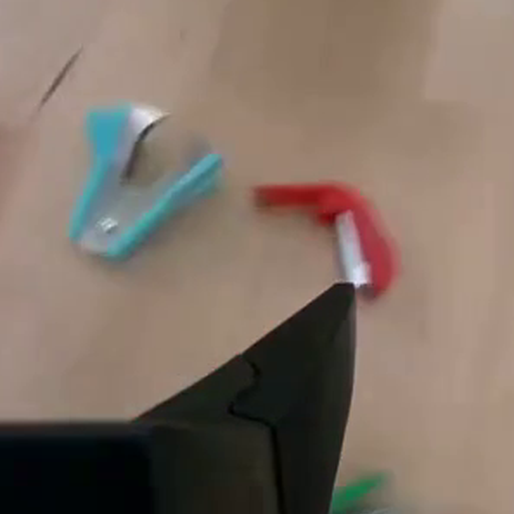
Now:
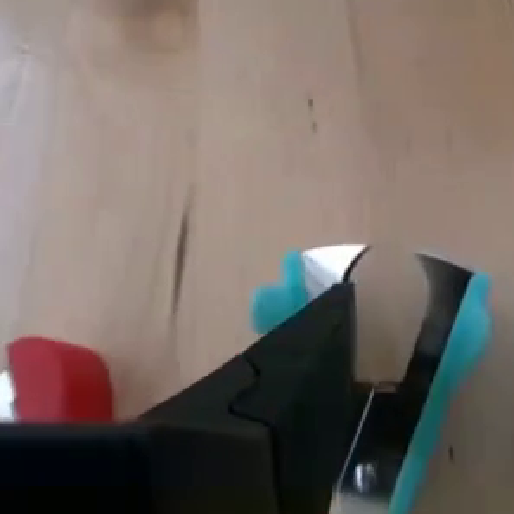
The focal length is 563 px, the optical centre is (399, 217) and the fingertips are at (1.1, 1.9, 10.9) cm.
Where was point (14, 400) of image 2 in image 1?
out of view
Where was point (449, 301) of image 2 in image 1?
[191, 158]
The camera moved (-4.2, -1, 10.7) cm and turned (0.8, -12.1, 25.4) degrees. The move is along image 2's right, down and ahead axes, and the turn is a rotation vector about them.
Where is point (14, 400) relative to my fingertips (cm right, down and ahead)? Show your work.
In image 1: out of view, so can't triangulate
Depth by eye ≈ 12.0 cm
Right of the camera = (x - centre x) * depth / focal length = (14 - 399) * 12.0 / 563 = -8.2 cm
Down from the camera = (y - centre y) * depth / focal length = (400 - 217) * 12.0 / 563 = 3.9 cm
From the fingertips = (right, down, depth) - fingertips = (-8.2, 3.9, 12.0) - (1.1, 1.9, 10.9) = (-9.3, 2.0, 1.1) cm
Is that point where the fingertips would close? no
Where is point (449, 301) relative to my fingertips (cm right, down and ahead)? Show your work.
In image 1: (191, 158)
Lens distortion: small
Corrected for the turn = (191, 158) rotated by (-0.8, 12.1, -25.4) degrees = (312, 233)
Parallax in x = 312 - 449 = -137 px
Pixels from centre = 312 - 399 = -87 px
Depth = (focal length * move right - pixels from centre * move ahead) / parallax = (563 * (-4.2) - (-87) * 10.7) / (-137) = (-2364.6 - (-930.9)) / (-137) = -1433.7 / (-137) = 10.5 cm
Right of the camera = (x - centre x) * depth / focal length = (449 - 399) * 10.5 / 563 = 0.9 cm
Down from the camera = (y - centre y) * depth / focal length = (301 - 217) * 10.5 / 563 = 1.6 cm
From the fingertips = (right, down, depth) - fingertips = (0.9, 1.6, 10.5) - (1.1, 1.9, 10.9) = (-0.2, -0.3, -0.4) cm
Is that point where the fingertips would close? yes
